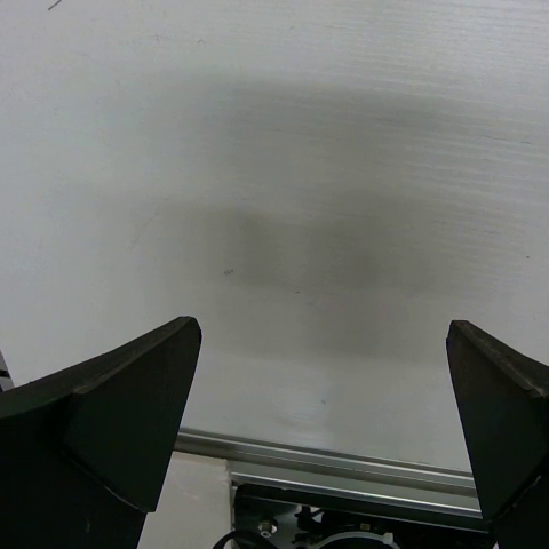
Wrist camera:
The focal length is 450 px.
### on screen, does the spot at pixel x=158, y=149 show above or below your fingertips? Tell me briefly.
In the shot, the spot at pixel x=158, y=149 is above the fingertips.

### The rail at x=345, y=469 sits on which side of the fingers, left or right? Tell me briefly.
Looks like right.

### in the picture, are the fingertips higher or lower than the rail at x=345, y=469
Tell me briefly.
In the picture, the fingertips appear higher than the rail at x=345, y=469.

